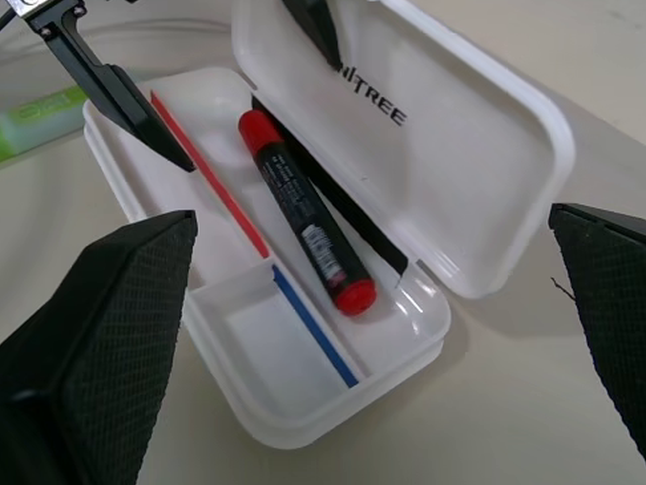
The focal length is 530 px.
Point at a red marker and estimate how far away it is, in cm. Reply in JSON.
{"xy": [347, 282], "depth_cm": 20.0}
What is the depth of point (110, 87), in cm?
18.8
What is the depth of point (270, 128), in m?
0.26
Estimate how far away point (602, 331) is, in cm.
8.4
